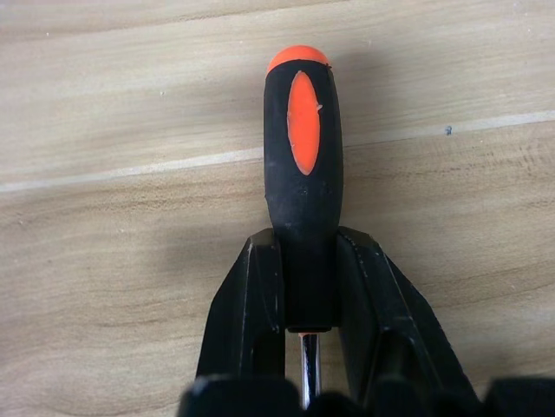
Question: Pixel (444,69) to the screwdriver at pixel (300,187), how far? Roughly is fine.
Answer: 8 centimetres

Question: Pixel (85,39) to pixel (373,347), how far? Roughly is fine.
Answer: 15 centimetres

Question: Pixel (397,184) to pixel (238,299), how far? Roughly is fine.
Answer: 7 centimetres

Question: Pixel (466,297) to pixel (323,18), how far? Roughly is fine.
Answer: 11 centimetres

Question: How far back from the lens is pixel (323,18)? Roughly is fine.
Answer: 14 centimetres

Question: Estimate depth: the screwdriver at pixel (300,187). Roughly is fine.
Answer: 9 centimetres

